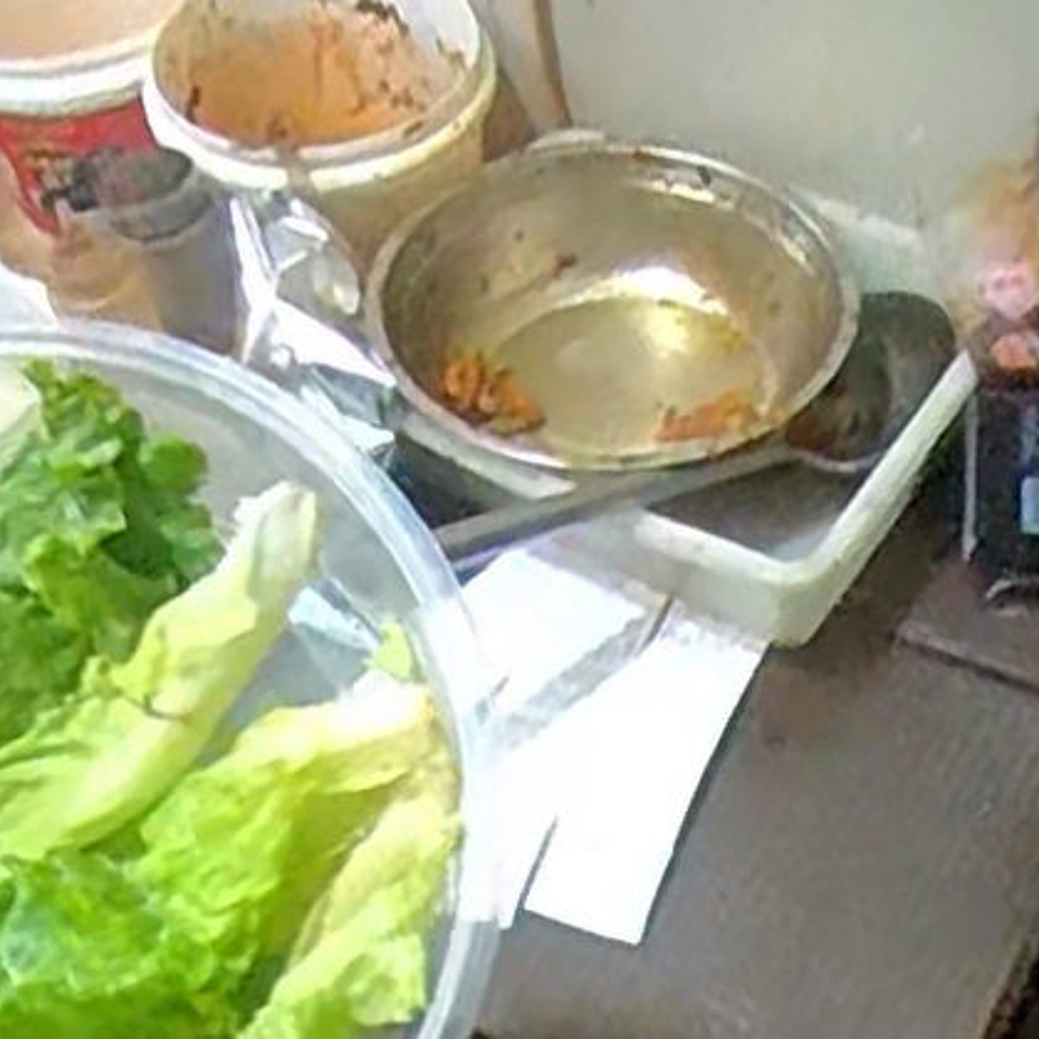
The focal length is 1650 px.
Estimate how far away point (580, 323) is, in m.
0.83
